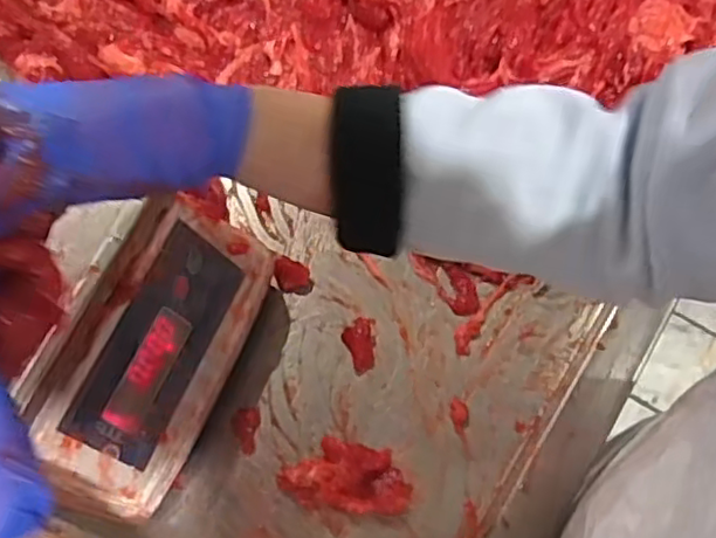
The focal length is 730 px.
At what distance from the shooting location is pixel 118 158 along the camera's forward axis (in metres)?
0.322

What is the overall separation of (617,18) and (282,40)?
30.7 cm

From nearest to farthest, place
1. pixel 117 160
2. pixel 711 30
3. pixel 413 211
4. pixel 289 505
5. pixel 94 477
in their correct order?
1. pixel 117 160
2. pixel 413 211
3. pixel 94 477
4. pixel 289 505
5. pixel 711 30

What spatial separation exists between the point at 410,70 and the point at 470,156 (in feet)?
1.168

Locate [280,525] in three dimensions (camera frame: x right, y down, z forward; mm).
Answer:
(-57, 189, 541)

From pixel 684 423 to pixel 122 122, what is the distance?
1.025 ft

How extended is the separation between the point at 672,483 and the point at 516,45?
422 millimetres

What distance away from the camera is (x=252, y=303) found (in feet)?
1.869

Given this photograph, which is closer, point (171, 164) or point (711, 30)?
point (171, 164)

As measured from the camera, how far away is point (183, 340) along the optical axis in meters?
0.531

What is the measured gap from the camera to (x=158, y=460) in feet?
1.692

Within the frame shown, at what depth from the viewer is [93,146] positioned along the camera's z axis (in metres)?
0.316

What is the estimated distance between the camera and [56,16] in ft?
2.334

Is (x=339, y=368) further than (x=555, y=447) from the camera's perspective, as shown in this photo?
Yes

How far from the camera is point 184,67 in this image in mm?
705

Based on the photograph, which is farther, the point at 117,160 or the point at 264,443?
the point at 264,443

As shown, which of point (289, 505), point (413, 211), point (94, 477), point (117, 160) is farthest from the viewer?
point (289, 505)

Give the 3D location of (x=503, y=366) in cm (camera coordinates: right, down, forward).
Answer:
(11.5, 7.7, 58.0)

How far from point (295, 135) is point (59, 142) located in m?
0.103

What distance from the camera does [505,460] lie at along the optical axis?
551mm

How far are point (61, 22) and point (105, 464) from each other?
17.52 inches

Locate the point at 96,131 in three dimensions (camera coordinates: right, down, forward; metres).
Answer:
(-0.113, -0.059, 0.316)

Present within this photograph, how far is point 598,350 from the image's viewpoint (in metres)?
0.544
